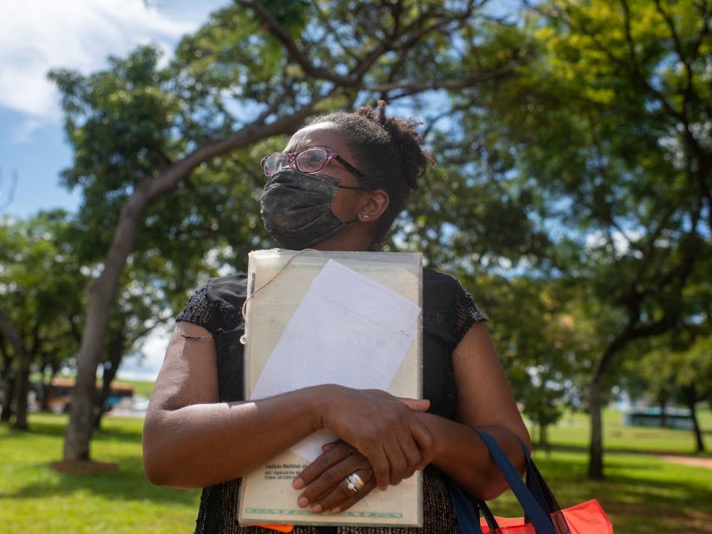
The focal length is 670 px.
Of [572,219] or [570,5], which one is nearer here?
[570,5]

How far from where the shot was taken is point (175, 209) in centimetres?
1285

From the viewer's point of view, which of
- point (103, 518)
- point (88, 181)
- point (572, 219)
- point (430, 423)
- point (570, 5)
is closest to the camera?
point (430, 423)

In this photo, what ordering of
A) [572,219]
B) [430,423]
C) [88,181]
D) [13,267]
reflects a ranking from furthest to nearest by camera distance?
[13,267]
[572,219]
[88,181]
[430,423]

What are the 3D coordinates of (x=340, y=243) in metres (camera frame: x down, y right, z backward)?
(-0.06, -0.04, -1.80)

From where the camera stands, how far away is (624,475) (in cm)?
1919

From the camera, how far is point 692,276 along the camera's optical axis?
587 inches

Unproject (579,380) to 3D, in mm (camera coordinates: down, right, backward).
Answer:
(4135, 8179, -24599)

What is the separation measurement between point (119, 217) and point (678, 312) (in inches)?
461

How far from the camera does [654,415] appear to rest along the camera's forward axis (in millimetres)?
71828

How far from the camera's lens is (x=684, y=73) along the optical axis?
11.1 m

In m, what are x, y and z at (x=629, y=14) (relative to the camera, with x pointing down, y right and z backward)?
(-3.68, 3.99, -9.81)

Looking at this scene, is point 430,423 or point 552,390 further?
point 552,390

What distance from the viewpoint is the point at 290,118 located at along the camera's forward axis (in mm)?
10909

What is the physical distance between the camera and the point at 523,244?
13.3 metres

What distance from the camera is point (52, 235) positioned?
2186 cm

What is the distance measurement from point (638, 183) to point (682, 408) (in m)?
71.1

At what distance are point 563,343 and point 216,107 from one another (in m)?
10.1

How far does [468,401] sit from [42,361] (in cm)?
4302

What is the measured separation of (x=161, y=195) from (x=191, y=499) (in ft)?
17.2

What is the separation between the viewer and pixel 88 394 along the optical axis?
38.2 ft

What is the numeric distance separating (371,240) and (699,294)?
1561 cm

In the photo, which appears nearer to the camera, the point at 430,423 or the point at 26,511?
the point at 430,423
